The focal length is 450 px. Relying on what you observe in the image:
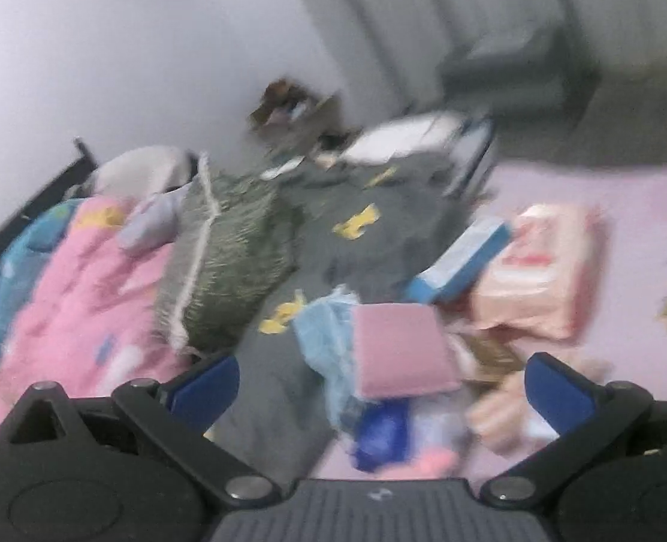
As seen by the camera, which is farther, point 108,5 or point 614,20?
point 108,5

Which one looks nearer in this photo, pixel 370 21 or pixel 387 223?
pixel 387 223

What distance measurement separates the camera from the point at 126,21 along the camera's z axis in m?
2.29

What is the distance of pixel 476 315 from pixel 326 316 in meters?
0.16

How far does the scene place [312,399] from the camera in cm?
47.6

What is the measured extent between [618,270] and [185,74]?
2.87 m

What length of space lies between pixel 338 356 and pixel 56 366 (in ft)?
1.85

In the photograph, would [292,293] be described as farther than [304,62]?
No

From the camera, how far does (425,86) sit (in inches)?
100.75

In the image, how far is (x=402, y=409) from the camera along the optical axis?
0.39 meters

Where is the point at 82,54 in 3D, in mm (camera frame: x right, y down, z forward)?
(-1562, -1273, 2161)

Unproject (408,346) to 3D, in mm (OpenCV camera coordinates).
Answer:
(67, 68, 395)

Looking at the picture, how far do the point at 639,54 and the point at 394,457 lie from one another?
2174 millimetres

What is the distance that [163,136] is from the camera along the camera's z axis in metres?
2.61

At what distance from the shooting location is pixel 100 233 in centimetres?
104.5

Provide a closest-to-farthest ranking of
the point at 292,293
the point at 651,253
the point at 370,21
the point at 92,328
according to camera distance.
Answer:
the point at 651,253, the point at 292,293, the point at 92,328, the point at 370,21

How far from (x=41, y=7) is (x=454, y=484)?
304.9 centimetres

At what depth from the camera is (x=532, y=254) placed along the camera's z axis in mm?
446

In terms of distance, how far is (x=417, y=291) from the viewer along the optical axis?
511mm

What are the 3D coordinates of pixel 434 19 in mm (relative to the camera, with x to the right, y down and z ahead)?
(527, -1398, 2154)

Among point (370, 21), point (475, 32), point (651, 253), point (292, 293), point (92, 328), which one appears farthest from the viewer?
point (370, 21)

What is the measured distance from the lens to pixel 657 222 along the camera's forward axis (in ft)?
1.43

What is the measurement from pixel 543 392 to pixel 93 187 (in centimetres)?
188.3
